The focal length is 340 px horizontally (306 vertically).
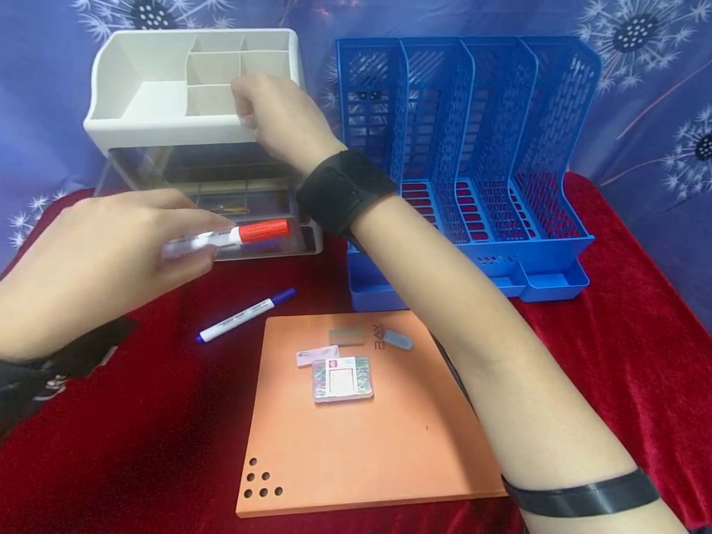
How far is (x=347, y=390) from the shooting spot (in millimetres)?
397

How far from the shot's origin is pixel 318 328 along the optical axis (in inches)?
18.29

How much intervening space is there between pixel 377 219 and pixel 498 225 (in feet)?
1.257

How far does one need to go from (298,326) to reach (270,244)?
6.75 inches

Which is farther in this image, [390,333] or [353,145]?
[353,145]

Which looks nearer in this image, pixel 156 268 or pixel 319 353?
pixel 156 268

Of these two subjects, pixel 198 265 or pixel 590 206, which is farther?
pixel 590 206

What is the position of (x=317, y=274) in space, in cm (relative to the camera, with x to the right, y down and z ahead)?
(-5.8, 1.2, 52.6)

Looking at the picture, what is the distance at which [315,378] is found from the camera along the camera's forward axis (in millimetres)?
406

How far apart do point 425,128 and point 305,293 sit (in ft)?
1.193

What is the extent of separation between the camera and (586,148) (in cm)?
63.7

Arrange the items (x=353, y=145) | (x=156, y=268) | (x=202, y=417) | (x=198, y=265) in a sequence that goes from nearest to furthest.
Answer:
(x=156, y=268) < (x=198, y=265) < (x=202, y=417) < (x=353, y=145)

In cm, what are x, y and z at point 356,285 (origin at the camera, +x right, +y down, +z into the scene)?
(0.0, 2.6, 44.8)

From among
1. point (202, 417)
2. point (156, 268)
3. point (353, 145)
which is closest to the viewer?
point (156, 268)

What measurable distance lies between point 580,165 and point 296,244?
631mm

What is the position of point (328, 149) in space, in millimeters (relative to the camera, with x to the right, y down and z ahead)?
(-21, -101, 269)

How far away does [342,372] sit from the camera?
0.406 m

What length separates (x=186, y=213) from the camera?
8.80 inches

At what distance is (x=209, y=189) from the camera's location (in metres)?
0.417

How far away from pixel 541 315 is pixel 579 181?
0.379 m

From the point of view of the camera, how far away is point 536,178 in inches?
22.92

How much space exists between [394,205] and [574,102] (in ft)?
1.341

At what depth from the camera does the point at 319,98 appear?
51.7cm
